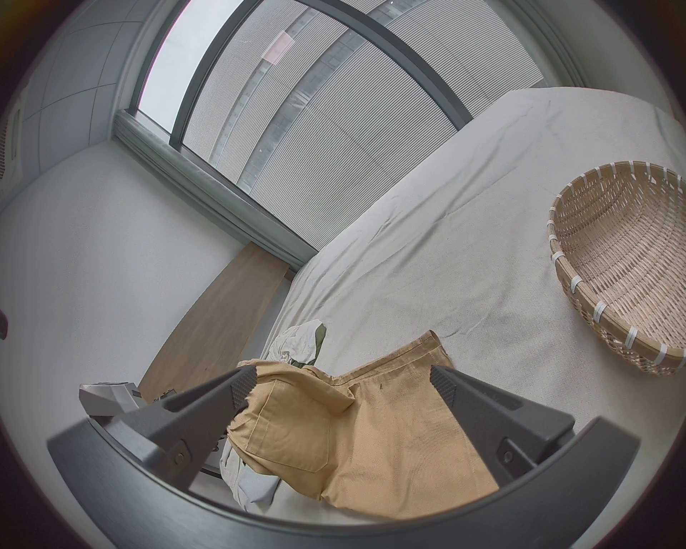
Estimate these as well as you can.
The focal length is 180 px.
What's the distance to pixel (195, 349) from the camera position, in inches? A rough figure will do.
The depth is 31 inches.

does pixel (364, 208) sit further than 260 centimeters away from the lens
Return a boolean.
false

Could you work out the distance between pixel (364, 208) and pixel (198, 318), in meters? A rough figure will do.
It's about 1.26 meters.

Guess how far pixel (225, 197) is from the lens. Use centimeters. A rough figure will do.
It's roughly 115 centimeters from the lens.

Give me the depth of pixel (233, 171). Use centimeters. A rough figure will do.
120 centimeters from the camera.

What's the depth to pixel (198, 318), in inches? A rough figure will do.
Depth: 34 inches.

